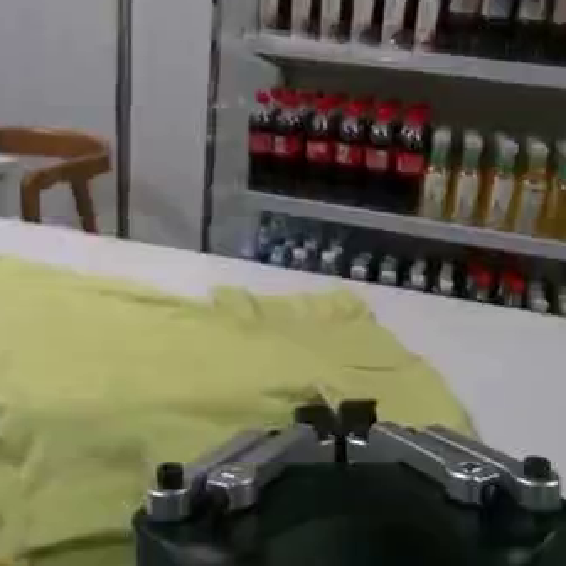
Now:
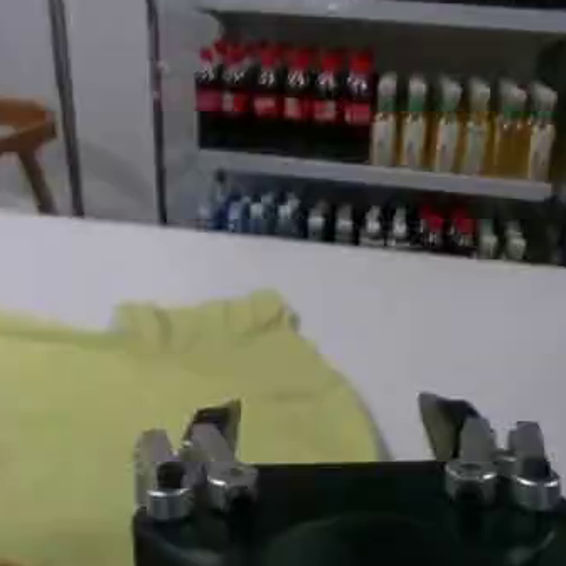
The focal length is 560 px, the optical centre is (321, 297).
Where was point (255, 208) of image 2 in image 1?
[297, 252]
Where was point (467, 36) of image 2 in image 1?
[525, 96]
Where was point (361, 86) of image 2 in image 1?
[415, 138]
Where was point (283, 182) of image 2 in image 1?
[328, 229]
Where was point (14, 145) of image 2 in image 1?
[68, 174]
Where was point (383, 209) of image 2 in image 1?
[428, 263]
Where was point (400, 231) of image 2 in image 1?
[445, 287]
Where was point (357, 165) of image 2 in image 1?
[406, 216]
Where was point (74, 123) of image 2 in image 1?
[129, 158]
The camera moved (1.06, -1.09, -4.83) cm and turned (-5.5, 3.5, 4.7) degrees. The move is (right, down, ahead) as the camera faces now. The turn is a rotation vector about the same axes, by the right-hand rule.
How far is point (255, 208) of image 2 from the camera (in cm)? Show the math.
In image 1: (297, 252)
Lens distortion: small
Without the rotation = (297, 252) rotated by (5.5, -3.5, -4.7) degrees = (256, 201)
Disparity in y = 201 - 208 = -7 px, too small to triangulate
Depth: about 142.4 cm
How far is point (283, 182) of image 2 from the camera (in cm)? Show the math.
In image 1: (328, 229)
Lens distortion: small
Without the rotation = (328, 229) rotated by (5.5, -3.5, -4.7) degrees = (286, 175)
Disparity in y = 175 - 182 = -7 px, too small to triangulate
Depth: about 157.7 cm
